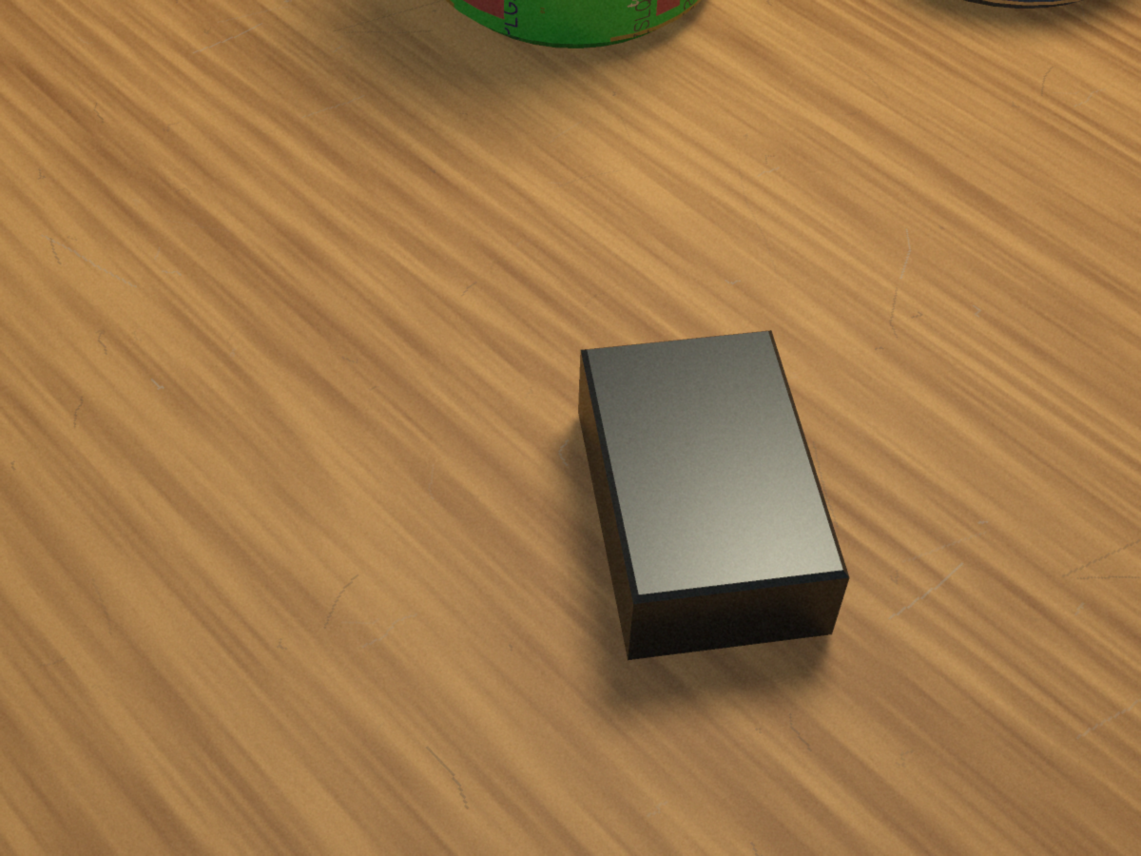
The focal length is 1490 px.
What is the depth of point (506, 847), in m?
0.252
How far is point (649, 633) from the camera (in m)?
0.267
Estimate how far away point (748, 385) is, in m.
0.287
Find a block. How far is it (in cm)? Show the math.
Pixel: (707, 496)
Edges: (682, 340), (743, 645)
Size in the image = √((743 - 682)² + (645 - 340)²) = 311 px
Real size ≈ 6.1 cm
Distance = focal length × real size / size in the image = 1490 × 6.1 / 311 = 29.2 cm
